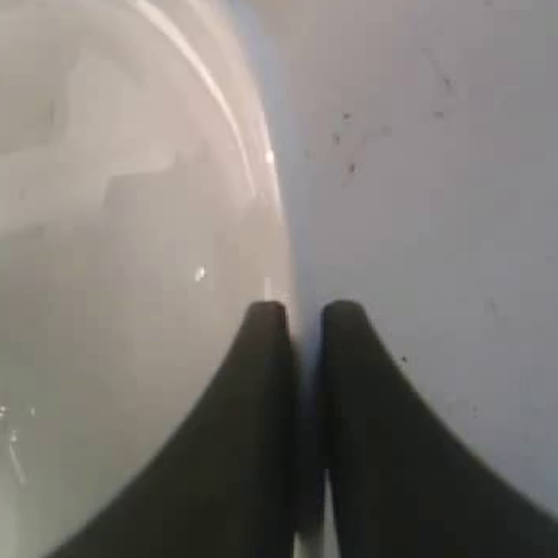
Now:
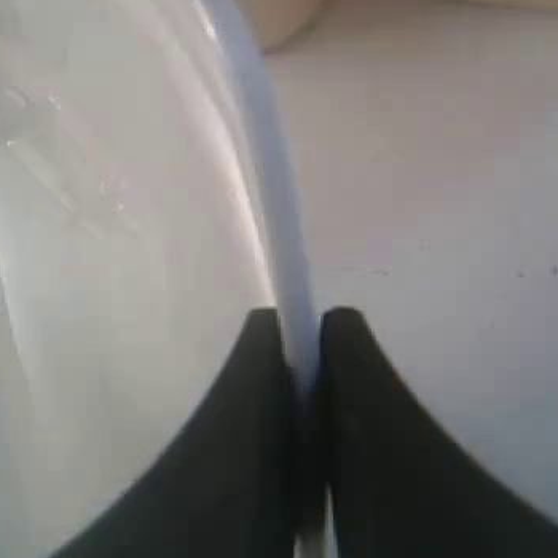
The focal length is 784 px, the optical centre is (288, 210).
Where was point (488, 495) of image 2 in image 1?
on the gripper
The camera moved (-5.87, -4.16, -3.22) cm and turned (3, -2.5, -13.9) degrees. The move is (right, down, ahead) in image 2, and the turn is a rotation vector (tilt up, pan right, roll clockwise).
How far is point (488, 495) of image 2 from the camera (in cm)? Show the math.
Match in image 1: it moves with the camera, so can't triangulate
Depth by eye ≈ 7.4 cm
